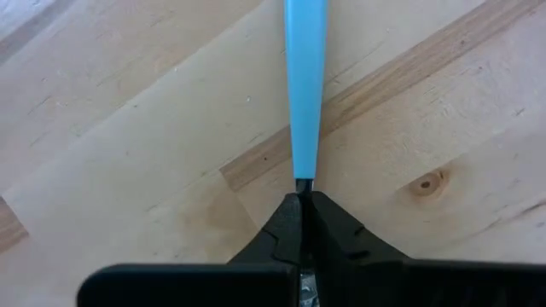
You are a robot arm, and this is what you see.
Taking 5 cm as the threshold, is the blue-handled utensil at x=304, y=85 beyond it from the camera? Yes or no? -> yes
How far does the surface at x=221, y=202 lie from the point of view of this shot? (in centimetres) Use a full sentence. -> From where the picture was taken, the surface at x=221, y=202 is about 11.5 cm away.
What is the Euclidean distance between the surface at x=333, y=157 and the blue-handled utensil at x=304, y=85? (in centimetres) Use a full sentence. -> In the real scene, the surface at x=333, y=157 and the blue-handled utensil at x=304, y=85 are separated by 3.0 cm, point to point.
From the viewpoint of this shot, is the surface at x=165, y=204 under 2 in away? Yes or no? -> no
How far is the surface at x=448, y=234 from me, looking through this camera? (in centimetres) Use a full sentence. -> The camera sees the surface at x=448, y=234 at a depth of 10.7 cm.
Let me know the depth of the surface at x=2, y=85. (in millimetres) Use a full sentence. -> Seen from the camera, the surface at x=2, y=85 lies at a depth of 119 mm.
